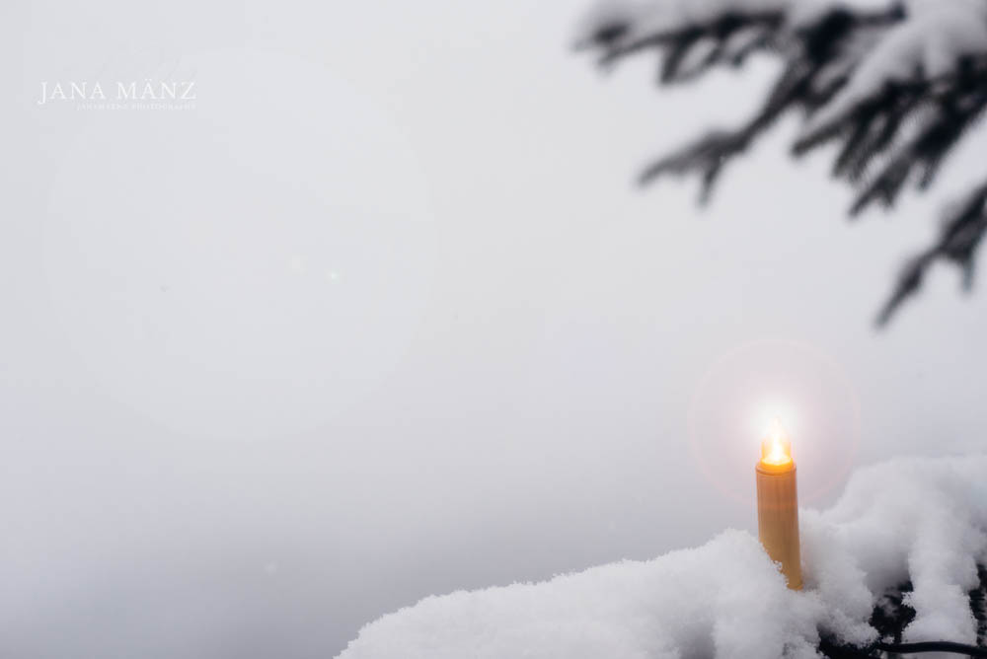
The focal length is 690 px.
Roughly how far is the yellow candle at 779,504 from pixel 761,34 in the actual scene? I need it in centimeters.
=> 22.0 cm
Is it the yellow candle at 779,504 or pixel 920,491 that's farther from the camera?
=> pixel 920,491
Is pixel 969,114 less than 20 cm from the camera? (yes/no)
=> no
What is the Euclidean distance between pixel 962,44 and pixel 969,114? I need it in centimeters.
=> 3.7 cm
Please tell me the depth of pixel 962,44 as seen from the camera. I need it in centimeters.
=> 24.3 cm
Please verify whether the lens is less than 40 cm from pixel 761,34. (yes/no)
=> yes
